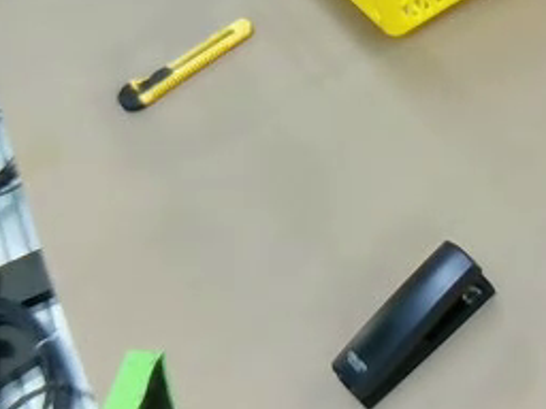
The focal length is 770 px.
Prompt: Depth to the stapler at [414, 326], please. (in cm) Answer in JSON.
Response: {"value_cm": 47.0}

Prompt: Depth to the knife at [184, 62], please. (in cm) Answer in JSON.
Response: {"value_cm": 71.3}

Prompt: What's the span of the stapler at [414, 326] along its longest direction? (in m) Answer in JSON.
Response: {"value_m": 0.114}

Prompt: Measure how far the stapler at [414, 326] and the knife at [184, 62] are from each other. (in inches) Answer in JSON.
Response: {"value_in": 14.4}

